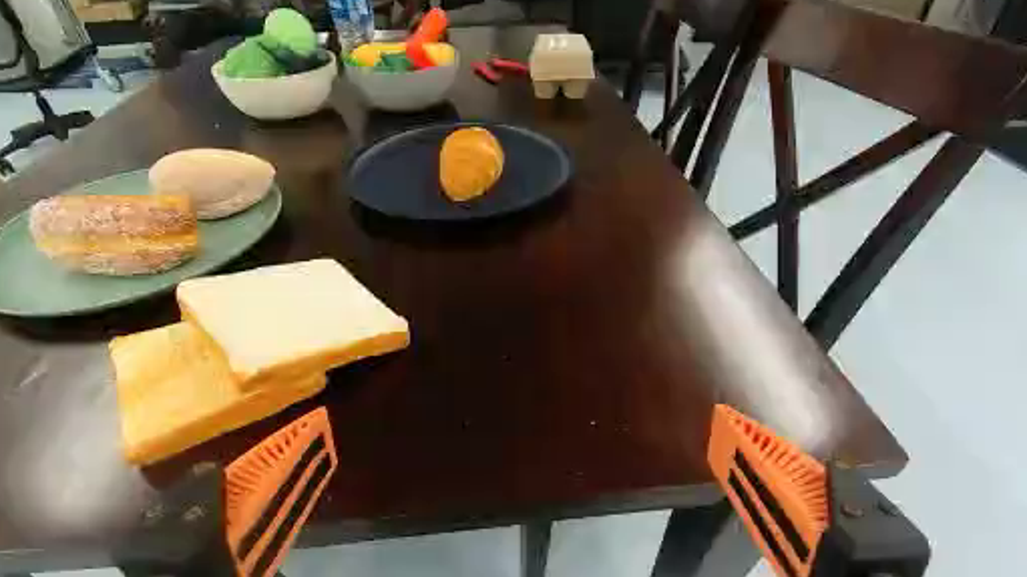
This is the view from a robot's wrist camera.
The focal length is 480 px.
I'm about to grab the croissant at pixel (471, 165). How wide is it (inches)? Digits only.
2.7
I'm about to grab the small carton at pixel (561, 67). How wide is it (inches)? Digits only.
3.8
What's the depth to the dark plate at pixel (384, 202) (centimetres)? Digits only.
49.1
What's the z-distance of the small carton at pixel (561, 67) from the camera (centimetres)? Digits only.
71.0
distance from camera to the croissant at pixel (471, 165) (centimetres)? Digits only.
49.2
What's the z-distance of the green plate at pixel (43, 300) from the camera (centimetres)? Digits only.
37.1
